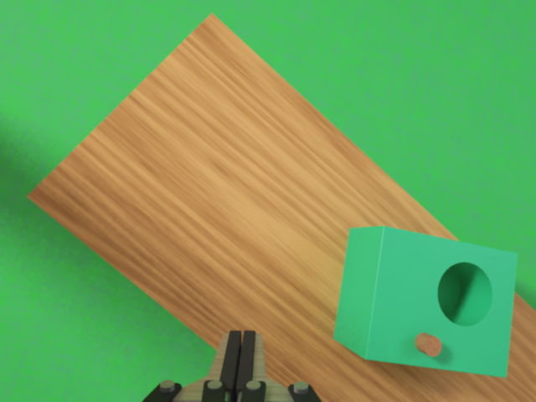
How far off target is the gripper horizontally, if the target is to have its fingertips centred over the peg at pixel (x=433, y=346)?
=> 6 inches
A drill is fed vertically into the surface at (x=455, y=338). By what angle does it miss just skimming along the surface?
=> 90°
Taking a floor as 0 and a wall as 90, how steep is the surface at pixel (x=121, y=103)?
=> 5°
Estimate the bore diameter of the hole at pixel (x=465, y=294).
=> 2 inches
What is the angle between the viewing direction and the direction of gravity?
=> 14°
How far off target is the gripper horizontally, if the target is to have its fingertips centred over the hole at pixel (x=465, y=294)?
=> 7 inches
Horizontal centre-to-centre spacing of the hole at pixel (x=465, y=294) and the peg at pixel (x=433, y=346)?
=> 2 inches
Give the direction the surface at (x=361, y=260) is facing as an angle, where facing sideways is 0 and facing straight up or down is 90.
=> 0°
